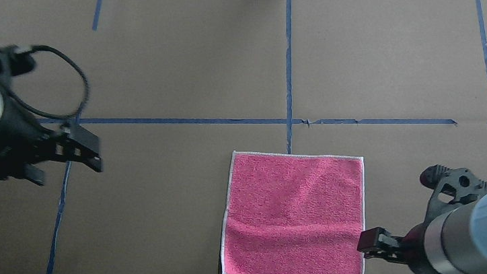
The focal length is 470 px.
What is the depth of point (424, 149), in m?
0.884
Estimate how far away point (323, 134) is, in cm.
89.0
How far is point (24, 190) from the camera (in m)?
0.847
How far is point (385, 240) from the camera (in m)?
0.611
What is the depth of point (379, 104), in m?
0.908
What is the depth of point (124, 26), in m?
0.968
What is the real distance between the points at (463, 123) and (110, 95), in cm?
68.1
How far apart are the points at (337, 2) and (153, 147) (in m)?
0.487
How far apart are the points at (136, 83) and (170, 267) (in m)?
0.374
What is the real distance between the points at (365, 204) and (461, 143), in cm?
22.4
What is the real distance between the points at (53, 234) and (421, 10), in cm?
83.7
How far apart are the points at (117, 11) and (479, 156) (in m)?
0.781
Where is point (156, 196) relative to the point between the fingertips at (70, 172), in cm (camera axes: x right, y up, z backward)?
7.8, -4.1, -15.8
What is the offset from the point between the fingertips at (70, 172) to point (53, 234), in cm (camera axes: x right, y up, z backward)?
-9.2, -10.6, -13.0
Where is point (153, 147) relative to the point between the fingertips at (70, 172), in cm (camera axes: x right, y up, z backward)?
6.2, 5.0, -19.0
